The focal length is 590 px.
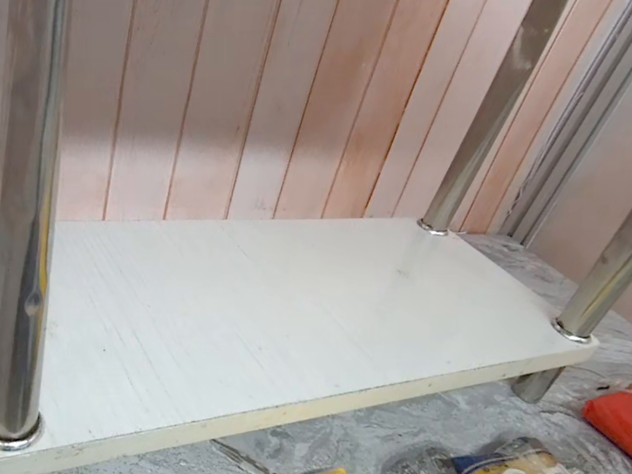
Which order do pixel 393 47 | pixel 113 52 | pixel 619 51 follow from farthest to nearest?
pixel 619 51
pixel 393 47
pixel 113 52

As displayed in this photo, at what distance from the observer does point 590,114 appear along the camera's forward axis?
908 mm

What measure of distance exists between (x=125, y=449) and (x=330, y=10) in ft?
1.617

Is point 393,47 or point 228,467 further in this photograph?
point 393,47

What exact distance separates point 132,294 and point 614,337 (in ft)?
1.933

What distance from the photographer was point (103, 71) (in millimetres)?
528

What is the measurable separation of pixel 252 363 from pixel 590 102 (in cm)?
70.5

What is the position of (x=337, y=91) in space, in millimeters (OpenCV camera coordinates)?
(13, -141, 694)

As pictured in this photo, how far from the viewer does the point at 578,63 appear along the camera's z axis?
89.0 cm

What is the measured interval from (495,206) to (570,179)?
9.3 cm

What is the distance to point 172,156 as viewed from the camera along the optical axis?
0.608 m

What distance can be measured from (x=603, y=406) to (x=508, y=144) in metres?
0.415

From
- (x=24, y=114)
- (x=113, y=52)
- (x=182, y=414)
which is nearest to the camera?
(x=24, y=114)

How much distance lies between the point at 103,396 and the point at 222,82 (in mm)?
394

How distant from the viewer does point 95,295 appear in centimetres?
34.4

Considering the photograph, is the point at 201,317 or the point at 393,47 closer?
the point at 201,317

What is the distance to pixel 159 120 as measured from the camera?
1.910 feet

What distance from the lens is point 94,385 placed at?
27.9cm

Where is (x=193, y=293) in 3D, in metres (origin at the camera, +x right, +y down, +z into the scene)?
(-0.083, 0.035, 0.387)

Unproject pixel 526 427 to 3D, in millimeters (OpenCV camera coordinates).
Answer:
(166, 150, 525)

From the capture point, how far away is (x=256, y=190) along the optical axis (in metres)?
0.693

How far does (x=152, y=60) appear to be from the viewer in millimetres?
553
